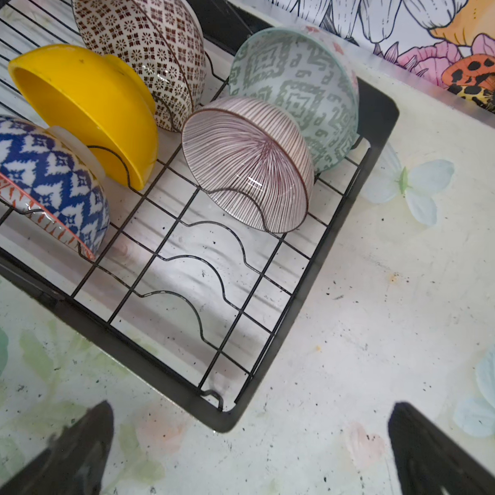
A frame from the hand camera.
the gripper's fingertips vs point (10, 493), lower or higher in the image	higher
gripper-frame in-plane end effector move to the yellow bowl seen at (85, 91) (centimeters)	left 10.4; up 9.6
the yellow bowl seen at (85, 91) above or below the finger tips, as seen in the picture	above
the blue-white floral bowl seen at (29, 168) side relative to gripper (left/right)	left
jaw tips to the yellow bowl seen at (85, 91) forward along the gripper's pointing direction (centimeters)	14.6
